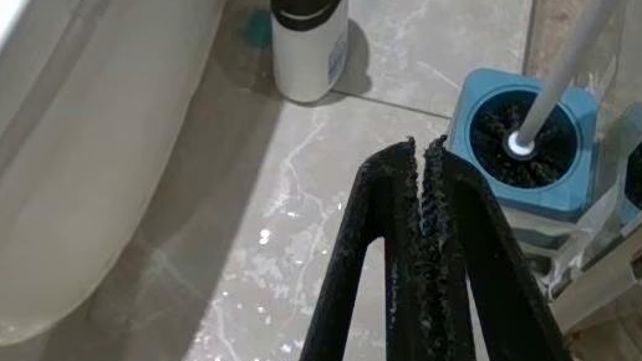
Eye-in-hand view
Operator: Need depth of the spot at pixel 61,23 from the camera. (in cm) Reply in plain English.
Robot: It's about 37.4 centimetres away.
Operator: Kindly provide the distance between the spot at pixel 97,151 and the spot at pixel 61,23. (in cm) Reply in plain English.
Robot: 22.3 centimetres
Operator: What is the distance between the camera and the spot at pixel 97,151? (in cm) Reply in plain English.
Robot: That's 58.7 centimetres.
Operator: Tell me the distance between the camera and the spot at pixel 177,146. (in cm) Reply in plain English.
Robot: Somewhere near 71.4 centimetres.
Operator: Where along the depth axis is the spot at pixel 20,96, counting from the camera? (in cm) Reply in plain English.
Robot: 36.2 centimetres or so.
